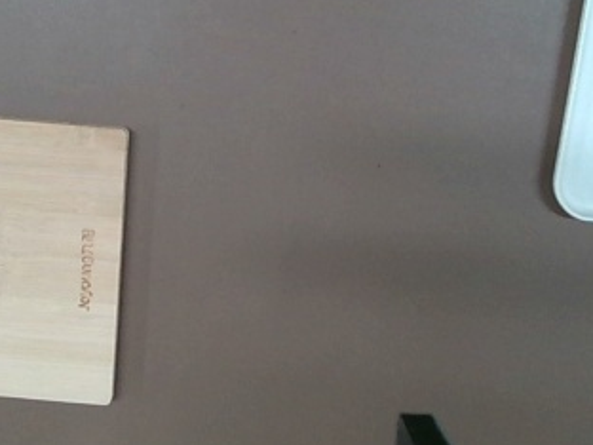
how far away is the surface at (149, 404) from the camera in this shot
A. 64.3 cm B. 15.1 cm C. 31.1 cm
A
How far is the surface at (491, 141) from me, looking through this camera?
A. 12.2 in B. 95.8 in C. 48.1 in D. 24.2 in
D
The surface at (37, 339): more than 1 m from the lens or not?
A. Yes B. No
B
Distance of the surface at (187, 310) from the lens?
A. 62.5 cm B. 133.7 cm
A
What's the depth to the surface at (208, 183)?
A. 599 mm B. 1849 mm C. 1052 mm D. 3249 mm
A
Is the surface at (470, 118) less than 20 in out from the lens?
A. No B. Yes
A
